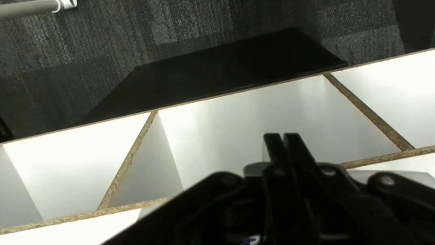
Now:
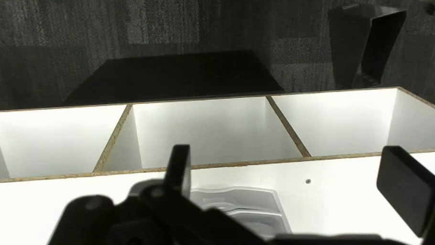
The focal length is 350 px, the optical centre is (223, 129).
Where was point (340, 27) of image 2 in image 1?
out of view
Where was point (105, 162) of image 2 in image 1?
[115, 192]
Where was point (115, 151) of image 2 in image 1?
[132, 172]
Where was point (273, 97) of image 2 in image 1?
[334, 74]
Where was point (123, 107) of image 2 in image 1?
[147, 115]
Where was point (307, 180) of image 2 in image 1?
hidden
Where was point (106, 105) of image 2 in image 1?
[127, 116]
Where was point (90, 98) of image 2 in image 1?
[113, 110]
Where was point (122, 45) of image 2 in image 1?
[149, 47]
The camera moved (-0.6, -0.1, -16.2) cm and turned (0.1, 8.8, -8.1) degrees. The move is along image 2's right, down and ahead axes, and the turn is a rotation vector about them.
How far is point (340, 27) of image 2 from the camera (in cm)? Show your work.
Same point in image 1: out of view, so can't triangulate
Depth ≈ 112.1 cm
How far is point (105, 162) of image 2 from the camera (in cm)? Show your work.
Same point in image 1: (115, 192)
Lens distortion: small
Without the rotation = (115, 192) rotated by (-0.1, -8.8, 8.1) degrees = (44, 176)
Disparity in x = 44 − 105 = -61 px
Pixels from centre = 44 − 223 = -179 px
Depth = (focal length × move right − pixels from centre × move ahead) ÷ disparity = (350 × (-0.6) − (-179) × (-16.2)) ÷ (-61) = (-210 − 2899.8) ÷ (-61) = -3109.8 ÷ (-61) = 51.0 cm
